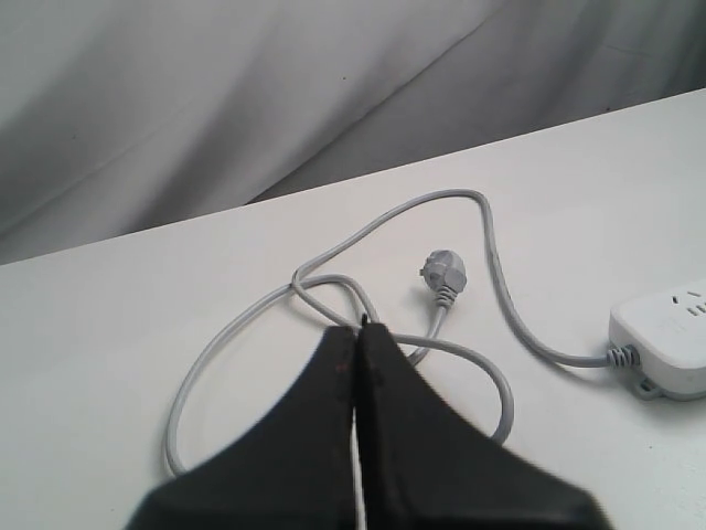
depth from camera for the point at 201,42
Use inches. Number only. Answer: 31.3
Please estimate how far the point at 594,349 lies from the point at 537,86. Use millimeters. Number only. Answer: 665
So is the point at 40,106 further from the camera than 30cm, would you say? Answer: Yes
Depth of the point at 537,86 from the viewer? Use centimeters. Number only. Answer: 92.6
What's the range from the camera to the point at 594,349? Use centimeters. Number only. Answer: 37.1
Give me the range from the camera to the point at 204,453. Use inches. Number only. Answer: 14.2
